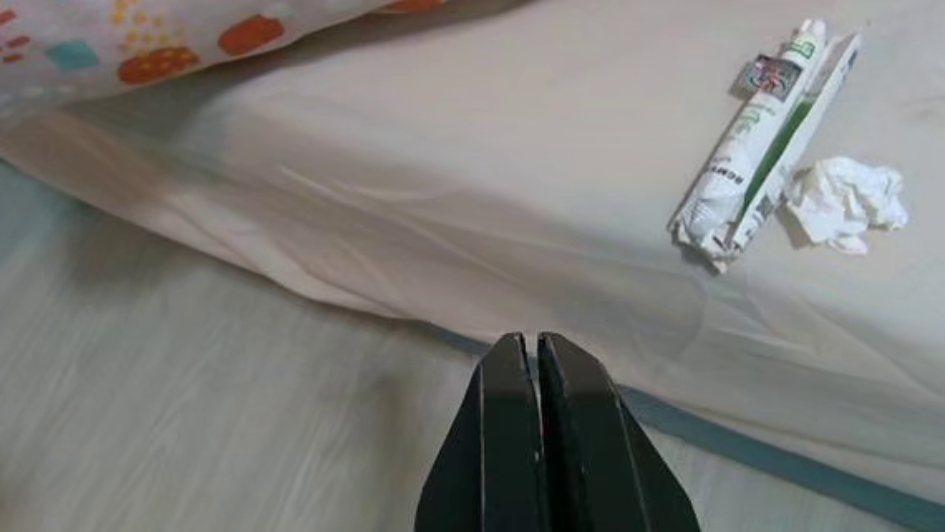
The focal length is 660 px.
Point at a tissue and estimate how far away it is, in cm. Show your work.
Pixel: (843, 196)
Edge pixels: (806, 233), (894, 170)
Apparent size = √((894 - 806)² + (233 - 170)²) = 108 px
Physical size ≈ 5.0 cm
Distance = focal length × physical size / apparent size = 660 × 5.0 / 108 = 30.6 cm
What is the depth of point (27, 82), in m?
0.288
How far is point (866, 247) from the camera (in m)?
0.288
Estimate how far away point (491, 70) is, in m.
0.339
